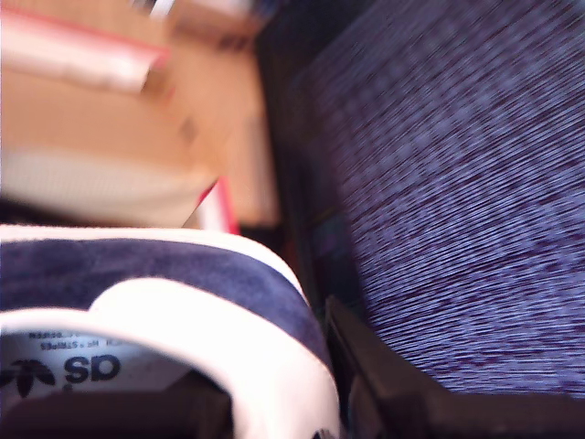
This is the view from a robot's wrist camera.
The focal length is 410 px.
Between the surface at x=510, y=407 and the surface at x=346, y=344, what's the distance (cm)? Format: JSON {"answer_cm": 4.7}
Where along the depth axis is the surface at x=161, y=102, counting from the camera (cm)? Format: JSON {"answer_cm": 43.0}
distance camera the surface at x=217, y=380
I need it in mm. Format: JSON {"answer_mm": 77}
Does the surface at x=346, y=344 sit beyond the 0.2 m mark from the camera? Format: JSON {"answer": false}
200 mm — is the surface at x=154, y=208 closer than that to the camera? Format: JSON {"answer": false}
